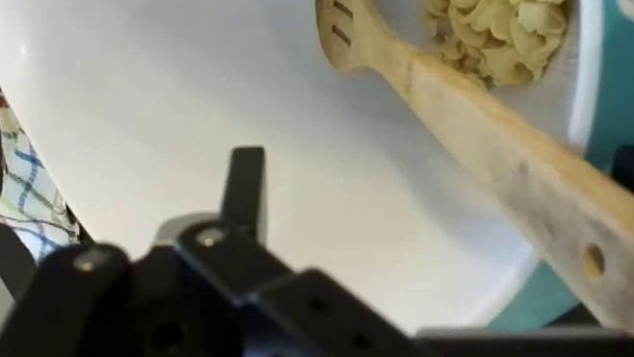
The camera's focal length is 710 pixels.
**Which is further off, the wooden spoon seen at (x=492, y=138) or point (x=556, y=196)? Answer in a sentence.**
That's the wooden spoon seen at (x=492, y=138).

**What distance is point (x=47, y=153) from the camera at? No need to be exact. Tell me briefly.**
Depth: 14 inches.

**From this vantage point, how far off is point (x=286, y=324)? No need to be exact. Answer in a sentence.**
It's about 4 inches away.

